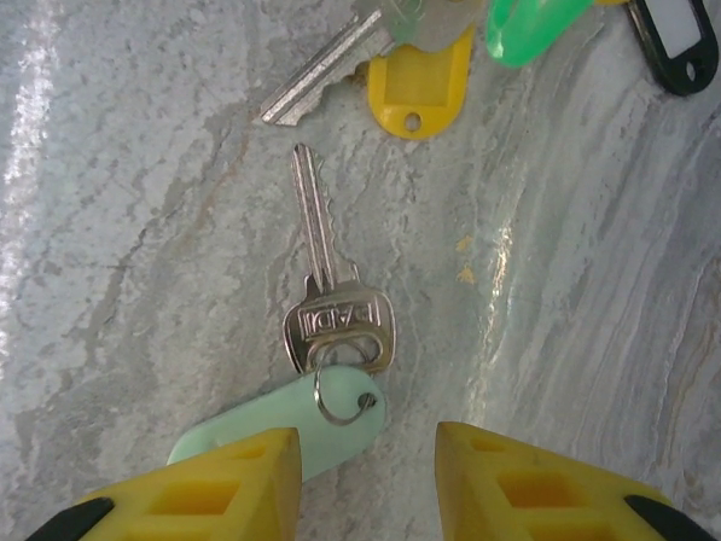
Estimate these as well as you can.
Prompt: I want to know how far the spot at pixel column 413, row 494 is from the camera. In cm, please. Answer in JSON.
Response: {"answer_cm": 11.4}

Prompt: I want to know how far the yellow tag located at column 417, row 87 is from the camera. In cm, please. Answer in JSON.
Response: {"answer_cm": 10.3}

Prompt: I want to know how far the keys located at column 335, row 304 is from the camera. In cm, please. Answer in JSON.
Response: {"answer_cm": 10.6}

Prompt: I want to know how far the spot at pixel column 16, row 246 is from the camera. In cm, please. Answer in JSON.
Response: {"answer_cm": 9.0}

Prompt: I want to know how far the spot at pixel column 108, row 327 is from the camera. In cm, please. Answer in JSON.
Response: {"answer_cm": 9.5}

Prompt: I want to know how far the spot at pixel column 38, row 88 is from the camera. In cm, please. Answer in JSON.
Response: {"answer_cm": 9.0}

